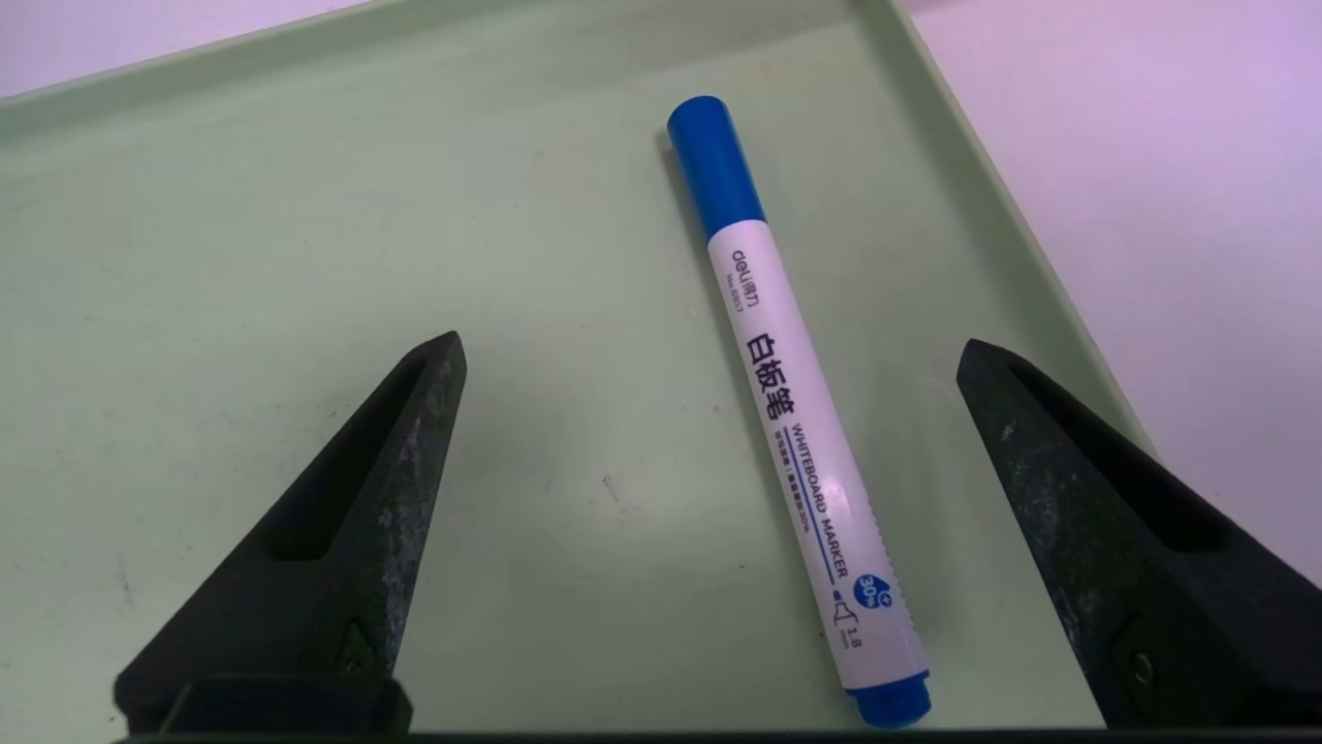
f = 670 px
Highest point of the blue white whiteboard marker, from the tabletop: 1.8 cm.
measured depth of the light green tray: 18.1 cm.
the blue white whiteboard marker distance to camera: 12.0 cm.
